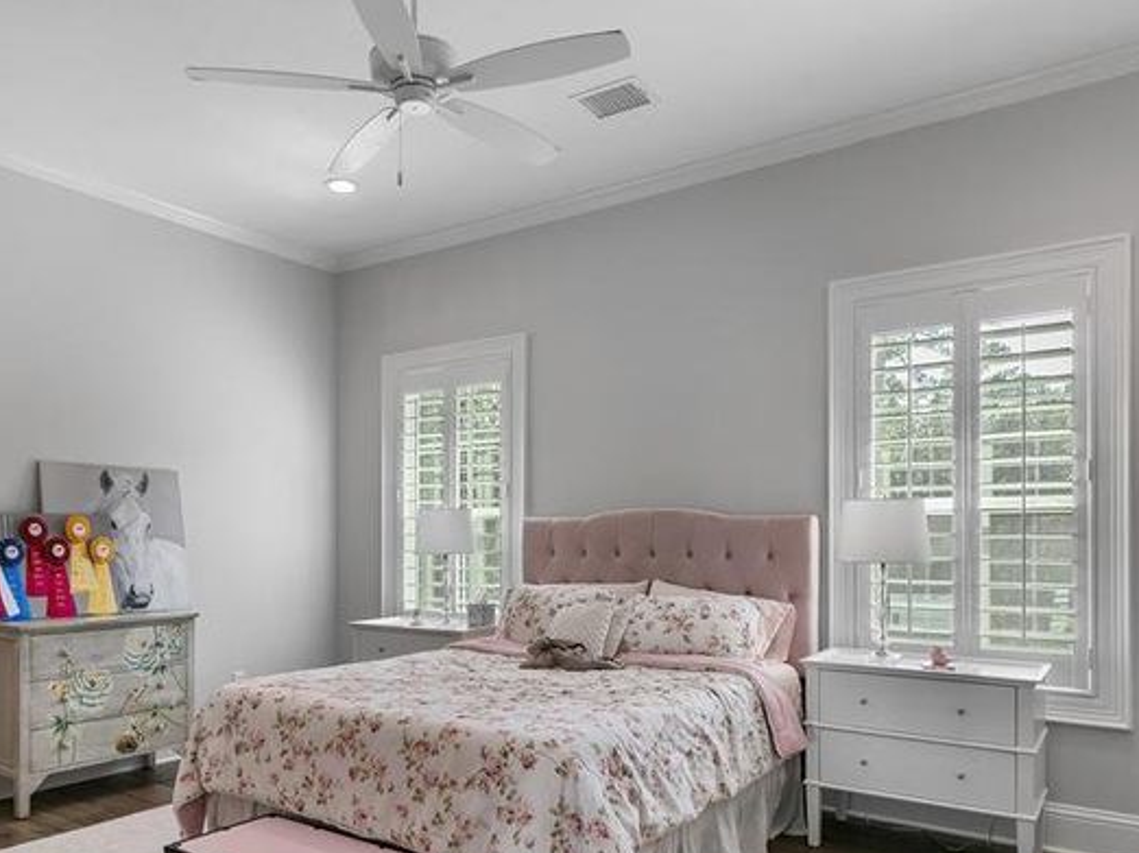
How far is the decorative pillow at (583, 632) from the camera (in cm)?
405.9
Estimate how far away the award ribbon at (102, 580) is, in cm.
479.7
